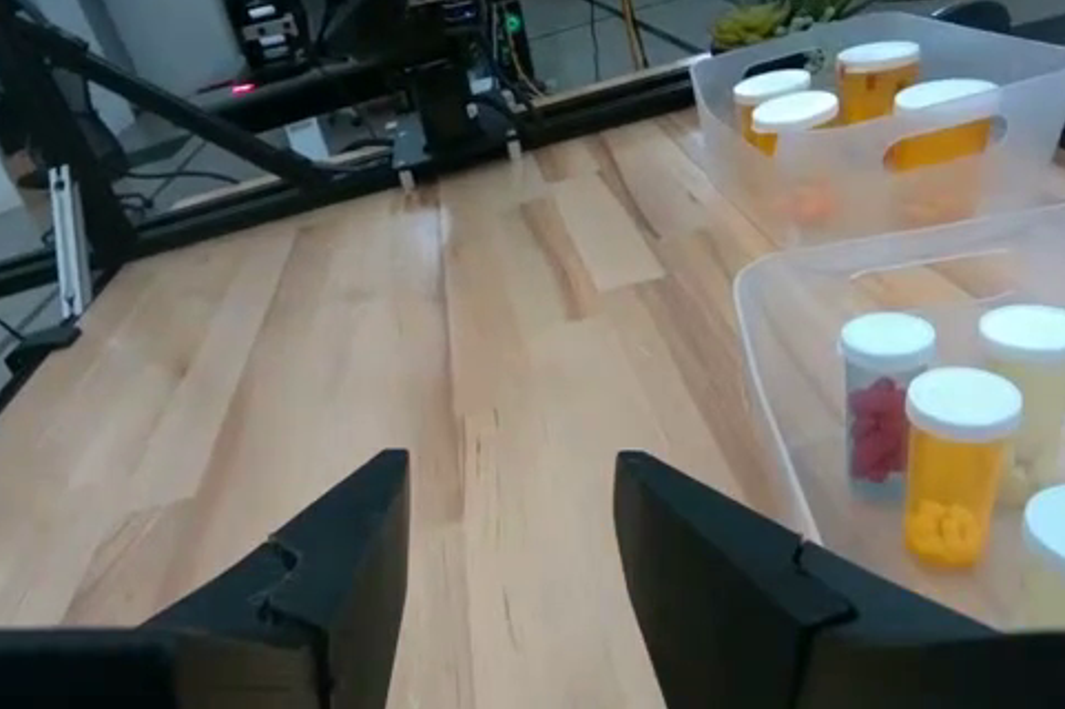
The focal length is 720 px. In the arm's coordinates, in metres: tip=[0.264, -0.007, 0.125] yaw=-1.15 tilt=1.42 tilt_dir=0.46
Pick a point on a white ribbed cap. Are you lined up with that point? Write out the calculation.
White ribbed cap: pixel (776, 83)
Spot straight below the gripper: below the picture
Gap right in the picture: about 0.188 m
Gap up in the picture: about 0.397 m
Picture right, in the arm's axes = (cos(yaw), sin(yaw)) = (cos(-1.15), sin(-1.15)) = (0.408, -0.913)
Picture up, in the arm's axes = (-sin(yaw), cos(yaw)) = (0.913, 0.408)
Move = gap right * picture right + gap up * picture up = 0.188 * (0.408, -0.913) + 0.397 * (0.913, 0.408) = (0.439, -0.010) m
Target = tip + move = (0.264, -0.007) + (0.439, -0.010) = (0.703, -0.017) m
Length of the move = sqrt(0.439^2 + (-0.010)^2) = 0.439 m
Lined up (within 0.02 m)? 0.439 >= 0.02, so no
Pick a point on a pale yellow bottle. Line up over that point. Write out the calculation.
Pale yellow bottle: pixel (1037, 337)
Spot straight below the gripper: below the picture
Gap right in the picture: about 0.151 m
Gap up in the picture: about 0.103 m
Picture right, in the arm's axes = (cos(yaw), sin(yaw)) = (cos(-1.15), sin(-1.15)) = (0.408, -0.913)
Picture up, in the arm's axes = (-sin(yaw), cos(yaw)) = (0.913, 0.408)
Move = gap right * picture right + gap up * picture up = 0.151 * (0.408, -0.913) + 0.103 * (0.913, 0.408) = (0.156, -0.096) m
Target = tip + move = (0.264, -0.007) + (0.156, -0.096) = (0.420, -0.103) m
Length of the move = sqrt(0.156^2 + (-0.096)^2) = 0.183 m
Lined up before moving (within 0.02 m)? 0.183 >= 0.02, so no
